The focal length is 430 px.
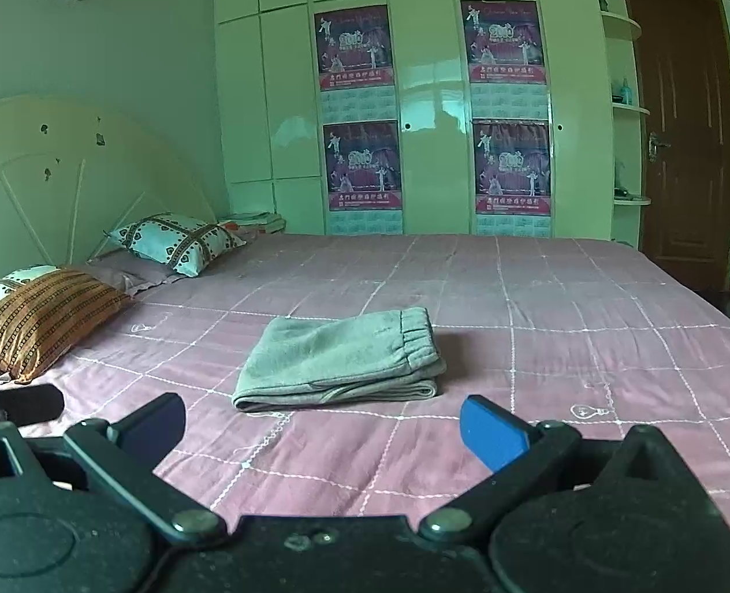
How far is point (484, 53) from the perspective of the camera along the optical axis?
5.805ft

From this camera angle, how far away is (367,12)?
1.805 metres

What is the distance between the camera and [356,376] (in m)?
0.580

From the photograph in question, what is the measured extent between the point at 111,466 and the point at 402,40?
2189 mm

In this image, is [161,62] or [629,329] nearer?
[629,329]

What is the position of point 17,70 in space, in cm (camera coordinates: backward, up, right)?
(-91.4, 75.9, -111.8)

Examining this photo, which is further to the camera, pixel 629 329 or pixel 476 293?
pixel 476 293

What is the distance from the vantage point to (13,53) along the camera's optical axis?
0.881 meters

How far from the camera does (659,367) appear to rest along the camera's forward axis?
573 mm

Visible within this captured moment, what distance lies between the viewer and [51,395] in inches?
10.38

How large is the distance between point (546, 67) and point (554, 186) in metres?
0.587

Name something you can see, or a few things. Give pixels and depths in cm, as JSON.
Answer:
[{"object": "patterned white pillow", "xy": [177, 242], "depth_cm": 123.8}, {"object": "cream headboard", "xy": [17, 198], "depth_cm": 99.8}, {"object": "orange striped pillow", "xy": [45, 316], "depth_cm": 71.4}]

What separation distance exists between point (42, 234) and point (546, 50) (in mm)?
2240

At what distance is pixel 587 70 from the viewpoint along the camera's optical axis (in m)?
1.673

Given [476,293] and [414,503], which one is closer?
[414,503]

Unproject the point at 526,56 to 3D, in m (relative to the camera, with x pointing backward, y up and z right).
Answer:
(-1.724, 1.137, 0.798)

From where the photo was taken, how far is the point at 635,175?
213.0 cm

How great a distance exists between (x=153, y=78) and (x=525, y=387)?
1899 mm
